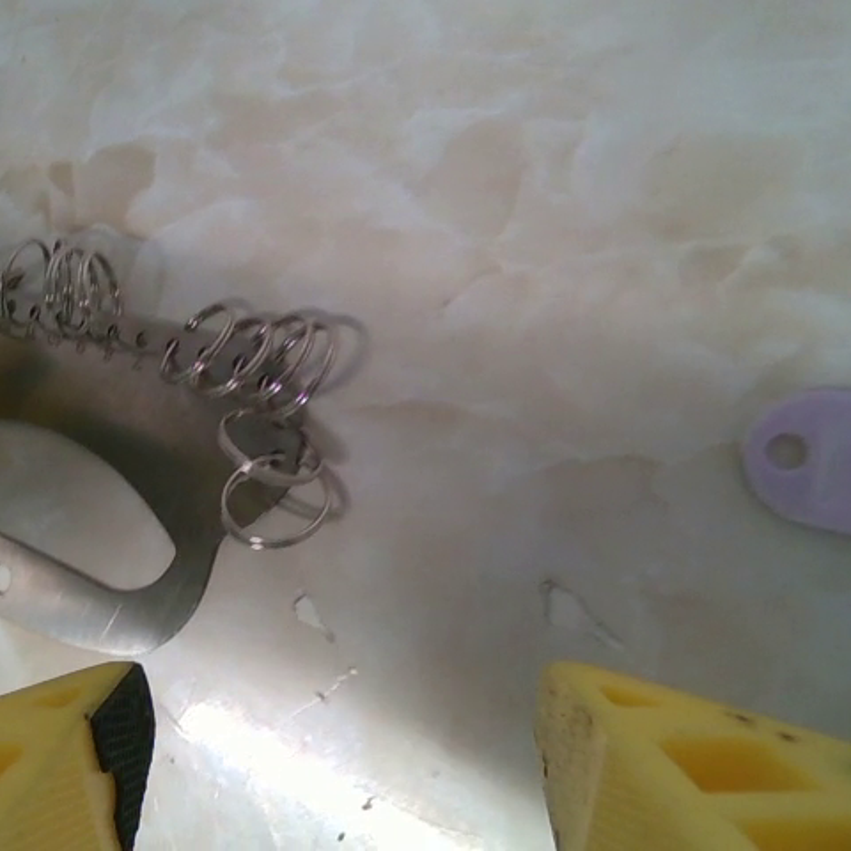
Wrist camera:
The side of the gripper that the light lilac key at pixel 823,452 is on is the right.
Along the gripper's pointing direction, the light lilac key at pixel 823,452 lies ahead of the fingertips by 1.2 inches.
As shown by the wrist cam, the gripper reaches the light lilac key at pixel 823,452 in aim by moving up.
